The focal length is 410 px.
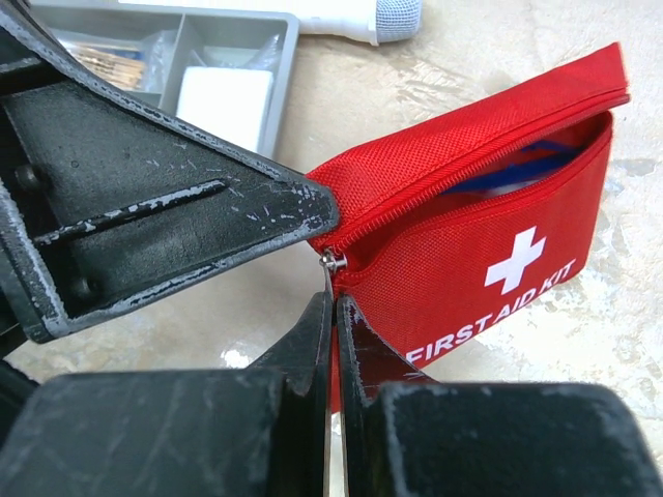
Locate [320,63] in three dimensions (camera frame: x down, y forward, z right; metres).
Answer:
(-0.149, 0.315, -0.015)

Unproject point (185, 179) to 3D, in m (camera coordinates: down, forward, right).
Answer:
(-0.021, 0.113, -0.043)

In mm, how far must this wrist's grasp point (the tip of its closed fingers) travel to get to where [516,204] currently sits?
81

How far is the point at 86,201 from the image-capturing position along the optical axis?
10.6cm

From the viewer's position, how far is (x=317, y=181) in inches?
5.09

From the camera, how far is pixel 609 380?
252 mm

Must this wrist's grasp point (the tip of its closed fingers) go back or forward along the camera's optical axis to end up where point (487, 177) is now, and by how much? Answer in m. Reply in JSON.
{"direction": "forward", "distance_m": 0.028}

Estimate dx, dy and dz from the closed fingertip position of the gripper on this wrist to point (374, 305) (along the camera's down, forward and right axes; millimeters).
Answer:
(1, 4, 14)

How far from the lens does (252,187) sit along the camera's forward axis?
0.12 meters

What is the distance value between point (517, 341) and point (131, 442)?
269 millimetres

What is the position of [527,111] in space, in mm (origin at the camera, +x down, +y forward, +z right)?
(-52, 146, 68)

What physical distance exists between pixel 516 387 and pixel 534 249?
0.17 metres

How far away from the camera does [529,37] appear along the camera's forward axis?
0.989 ft

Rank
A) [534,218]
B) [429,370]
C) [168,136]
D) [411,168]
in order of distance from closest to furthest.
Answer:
[168,136], [411,168], [534,218], [429,370]

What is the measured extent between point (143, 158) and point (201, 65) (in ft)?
0.79

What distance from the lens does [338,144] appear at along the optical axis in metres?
0.30

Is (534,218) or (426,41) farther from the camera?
(426,41)

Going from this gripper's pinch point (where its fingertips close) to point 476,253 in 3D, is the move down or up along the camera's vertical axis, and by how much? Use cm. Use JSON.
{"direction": "up", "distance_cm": 1.9}

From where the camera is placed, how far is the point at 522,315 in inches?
10.43

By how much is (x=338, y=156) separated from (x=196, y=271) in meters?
0.06

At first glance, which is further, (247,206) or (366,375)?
(247,206)

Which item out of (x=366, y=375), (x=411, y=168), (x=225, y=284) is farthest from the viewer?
(x=225, y=284)

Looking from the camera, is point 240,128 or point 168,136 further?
point 240,128

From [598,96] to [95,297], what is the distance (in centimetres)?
18.8

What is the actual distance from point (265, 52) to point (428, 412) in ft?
1.04

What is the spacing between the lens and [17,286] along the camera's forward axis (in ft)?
0.30

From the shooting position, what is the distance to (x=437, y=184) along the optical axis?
0.13 metres
